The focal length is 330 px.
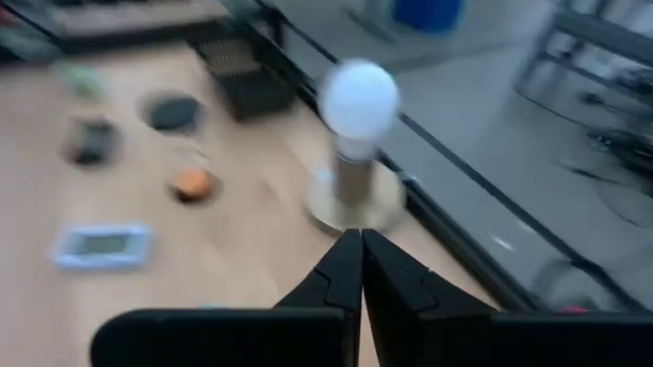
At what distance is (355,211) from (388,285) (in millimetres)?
249

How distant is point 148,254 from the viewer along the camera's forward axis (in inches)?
11.48

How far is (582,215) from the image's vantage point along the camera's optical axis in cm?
155.5

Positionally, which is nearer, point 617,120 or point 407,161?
point 407,161

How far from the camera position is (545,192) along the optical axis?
64.89 inches

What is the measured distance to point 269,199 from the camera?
0.350m

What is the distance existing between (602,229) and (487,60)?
5.607 feet

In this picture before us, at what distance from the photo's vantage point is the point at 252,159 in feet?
1.277

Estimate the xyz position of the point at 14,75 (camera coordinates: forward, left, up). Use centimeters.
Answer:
(46.0, 43.8, 15.2)

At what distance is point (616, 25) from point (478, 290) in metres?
2.244

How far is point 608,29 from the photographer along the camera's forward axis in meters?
1.778

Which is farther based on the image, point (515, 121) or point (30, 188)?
point (515, 121)

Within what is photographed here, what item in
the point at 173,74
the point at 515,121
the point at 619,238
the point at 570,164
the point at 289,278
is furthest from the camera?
the point at 515,121

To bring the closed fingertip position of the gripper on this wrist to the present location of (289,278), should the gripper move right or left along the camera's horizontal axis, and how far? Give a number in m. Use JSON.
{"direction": "left", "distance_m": 0.044}

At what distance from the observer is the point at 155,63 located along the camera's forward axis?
51.9cm

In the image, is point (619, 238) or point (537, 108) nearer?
point (619, 238)

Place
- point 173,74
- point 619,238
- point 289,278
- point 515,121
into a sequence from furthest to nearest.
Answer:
point 515,121, point 619,238, point 173,74, point 289,278

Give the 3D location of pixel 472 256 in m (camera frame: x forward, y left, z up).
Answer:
(0.306, -0.135, -0.067)

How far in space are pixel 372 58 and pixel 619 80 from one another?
1.627 meters

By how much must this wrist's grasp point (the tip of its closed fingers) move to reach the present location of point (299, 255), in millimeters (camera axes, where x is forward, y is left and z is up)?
(197, 37, -47)

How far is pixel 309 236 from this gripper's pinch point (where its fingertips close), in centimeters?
21.8

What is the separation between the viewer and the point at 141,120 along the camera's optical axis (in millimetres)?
419

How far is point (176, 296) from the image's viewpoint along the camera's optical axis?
268 mm

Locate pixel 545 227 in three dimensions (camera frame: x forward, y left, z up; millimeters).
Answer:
(1481, -981, -195)

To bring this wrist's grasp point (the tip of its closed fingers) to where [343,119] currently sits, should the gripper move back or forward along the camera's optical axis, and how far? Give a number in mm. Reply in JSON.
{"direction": "forward", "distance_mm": 136}

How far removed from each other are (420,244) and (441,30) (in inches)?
126.08

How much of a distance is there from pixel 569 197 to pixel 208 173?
184.9 cm
